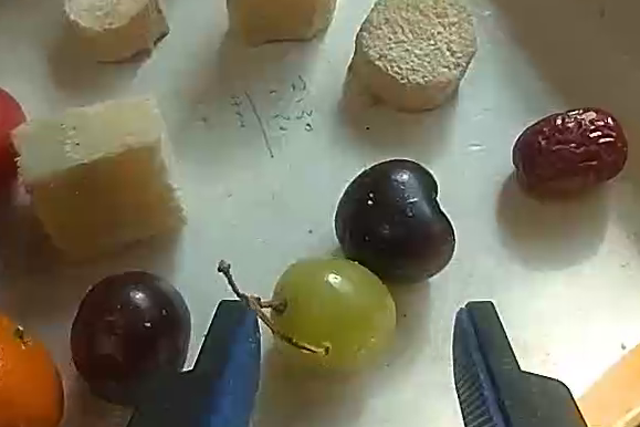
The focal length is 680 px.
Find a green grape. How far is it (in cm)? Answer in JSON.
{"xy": [332, 308], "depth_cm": 13.4}
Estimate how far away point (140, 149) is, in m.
0.138
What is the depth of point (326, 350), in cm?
13.4
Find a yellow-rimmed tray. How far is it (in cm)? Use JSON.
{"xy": [620, 288], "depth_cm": 15.9}
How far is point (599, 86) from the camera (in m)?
0.187
